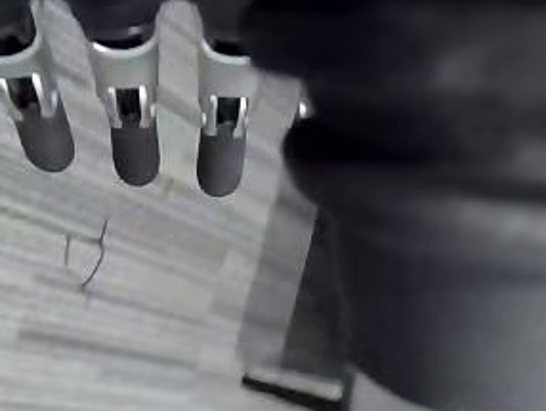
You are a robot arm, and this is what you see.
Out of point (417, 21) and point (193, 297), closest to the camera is point (417, 21).
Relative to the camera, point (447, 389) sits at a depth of 9 centimeters.
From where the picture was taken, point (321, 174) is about 8 centimeters away.
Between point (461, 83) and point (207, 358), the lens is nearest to point (461, 83).
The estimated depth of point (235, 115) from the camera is 18 centimeters.
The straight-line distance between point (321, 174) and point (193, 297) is 74 centimeters.
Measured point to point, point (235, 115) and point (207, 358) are 70 centimeters apart.
